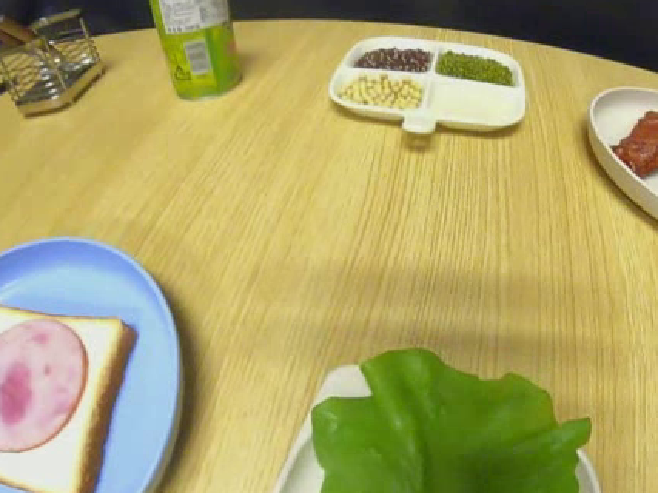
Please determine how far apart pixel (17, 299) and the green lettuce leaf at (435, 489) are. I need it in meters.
approximately 0.268 meters
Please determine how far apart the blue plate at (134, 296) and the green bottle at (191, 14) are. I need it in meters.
approximately 0.267 meters
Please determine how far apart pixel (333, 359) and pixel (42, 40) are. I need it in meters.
approximately 0.448 meters
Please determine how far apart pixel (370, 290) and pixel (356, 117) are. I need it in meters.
approximately 0.187 meters
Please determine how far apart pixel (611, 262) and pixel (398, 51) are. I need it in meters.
approximately 0.306 meters
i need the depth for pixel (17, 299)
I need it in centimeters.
approximately 26.8 centimeters
